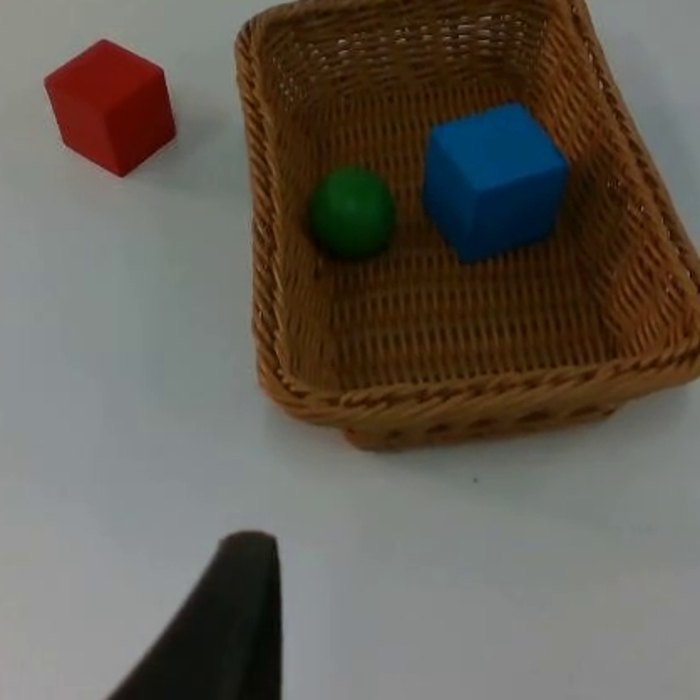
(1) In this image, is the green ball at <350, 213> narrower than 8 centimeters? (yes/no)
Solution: Yes.
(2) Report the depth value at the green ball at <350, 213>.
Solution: About 48.9 centimeters.
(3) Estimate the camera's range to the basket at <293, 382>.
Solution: About 40.2 centimeters.
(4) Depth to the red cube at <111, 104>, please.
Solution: About 54.9 centimeters.
